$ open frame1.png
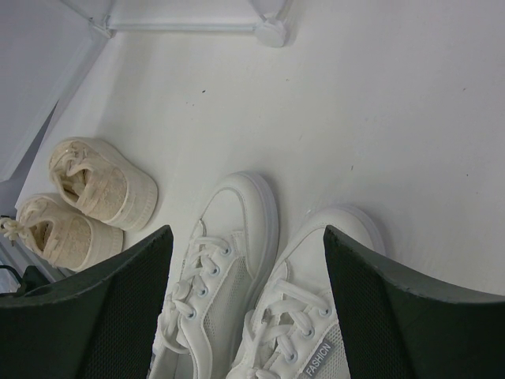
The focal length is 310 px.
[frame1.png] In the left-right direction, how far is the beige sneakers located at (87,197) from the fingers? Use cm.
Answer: Close to 19.1 centimetres to the left.
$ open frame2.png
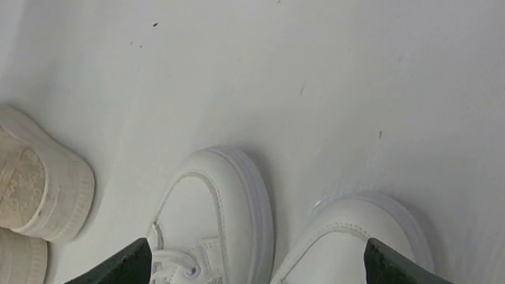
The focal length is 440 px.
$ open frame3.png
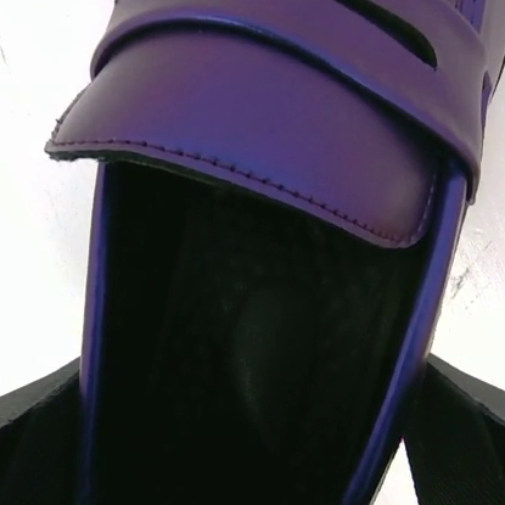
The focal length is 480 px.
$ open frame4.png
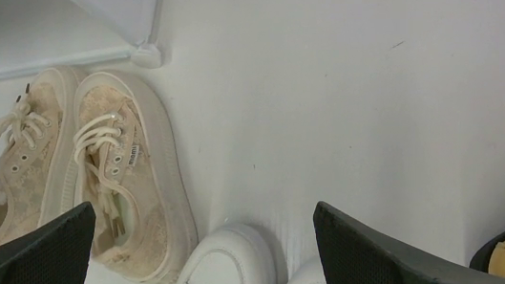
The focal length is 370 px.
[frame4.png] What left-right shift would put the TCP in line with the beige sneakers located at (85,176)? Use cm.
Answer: Close to 11.1 centimetres to the left.
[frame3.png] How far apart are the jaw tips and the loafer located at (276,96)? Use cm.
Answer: Around 8.8 centimetres, I'd say.
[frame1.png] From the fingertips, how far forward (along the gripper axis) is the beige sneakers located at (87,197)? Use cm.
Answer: 14.9 centimetres ahead.
